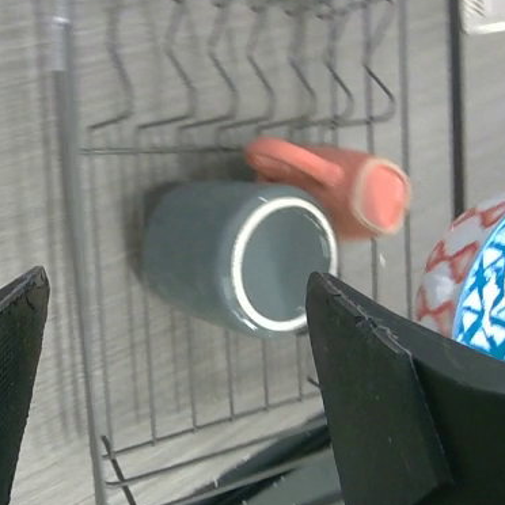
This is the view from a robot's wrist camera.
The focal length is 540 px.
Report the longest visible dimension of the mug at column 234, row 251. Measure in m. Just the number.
0.115
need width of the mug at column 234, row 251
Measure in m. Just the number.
0.078
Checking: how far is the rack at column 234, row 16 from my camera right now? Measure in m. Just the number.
0.388
